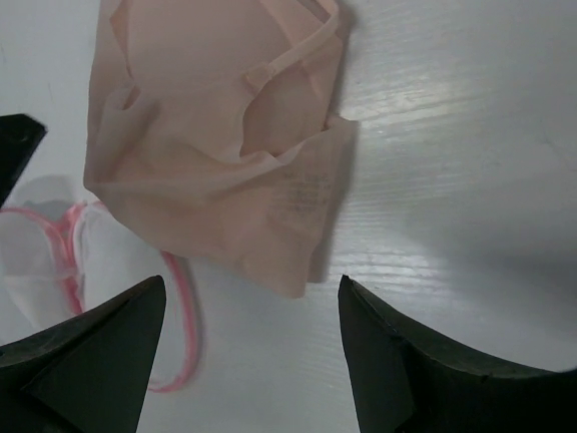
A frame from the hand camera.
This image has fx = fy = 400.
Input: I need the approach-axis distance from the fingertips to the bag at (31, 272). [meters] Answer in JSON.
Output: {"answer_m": 0.113}
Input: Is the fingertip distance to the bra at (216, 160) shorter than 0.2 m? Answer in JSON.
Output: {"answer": true}
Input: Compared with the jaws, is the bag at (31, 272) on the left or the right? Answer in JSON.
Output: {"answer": "left"}
